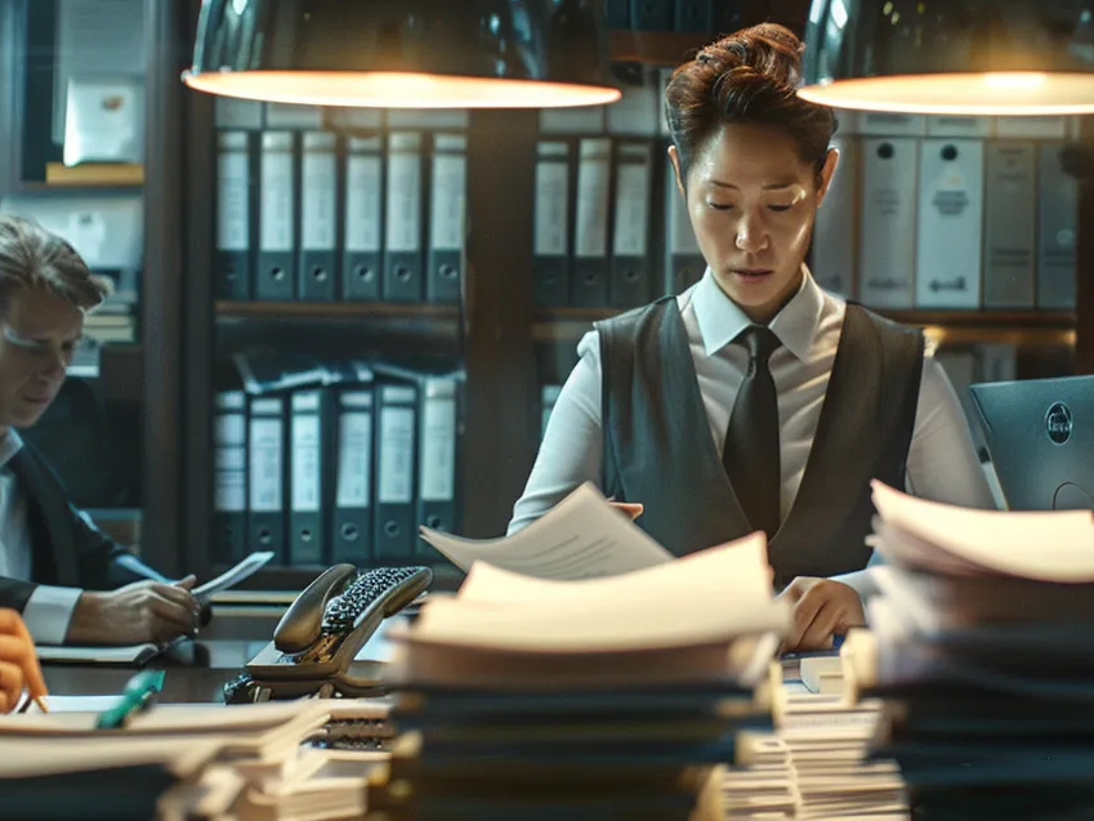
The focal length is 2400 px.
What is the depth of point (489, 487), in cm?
407.5
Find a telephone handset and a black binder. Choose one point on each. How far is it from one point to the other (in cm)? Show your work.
Telephone handset: pixel (327, 637), depth: about 251.5 cm
Black binder: pixel (353, 473), depth: about 409.1 cm
Gap in the image plane: about 25.3 cm
Depth gap = 409.1 - 251.5 = 157.6 cm
Total distance = sqrt(gap in the image plane^2 + depth gap^2) = sqrt(25.3^2 + 157.6^2) = 159.6 cm
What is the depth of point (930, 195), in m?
4.082
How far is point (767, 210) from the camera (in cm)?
301.7
